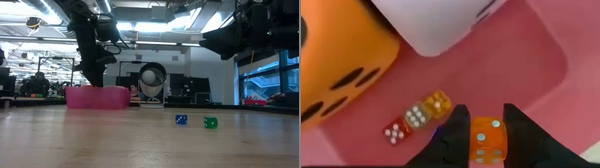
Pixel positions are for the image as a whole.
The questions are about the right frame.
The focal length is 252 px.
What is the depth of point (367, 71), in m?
0.126
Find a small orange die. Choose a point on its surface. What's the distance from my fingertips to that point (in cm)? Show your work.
Where the fingertips would meet: pixel (477, 117), depth ≈ 11.0 cm
Small orange die: pixel (487, 140), depth ≈ 9.4 cm
Forward = object depth − fingertip depth = 9.4 − 11.0 = -1.6 cm
Right of the fingertips ≈ 0.3 cm
Down from the fingertips ≈ 0.6 cm
Straight-line distance = √(forward² + right² + down²) = √((-1.6)² + 0.3² + 0.6²) = 1.7 cm
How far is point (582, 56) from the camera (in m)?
0.174
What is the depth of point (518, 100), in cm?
17.2
